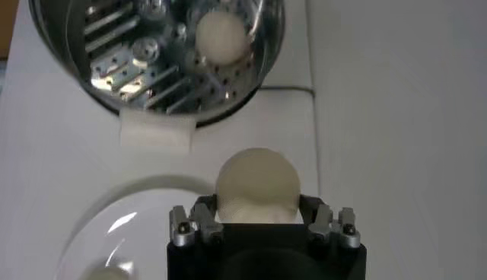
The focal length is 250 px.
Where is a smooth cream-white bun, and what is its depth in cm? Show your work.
Pixel: (222, 40)
Endpoints: (195, 38), (247, 38)
Span in the image = 247 − 195 = 52 px
Physical span ≈ 7.5 cm
Depth = focal length × physical span ÷ span in the image = 250 × 7.5 ÷ 52 = 36.1 cm
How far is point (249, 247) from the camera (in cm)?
14.3
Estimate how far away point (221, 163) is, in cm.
50.2
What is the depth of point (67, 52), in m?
0.32
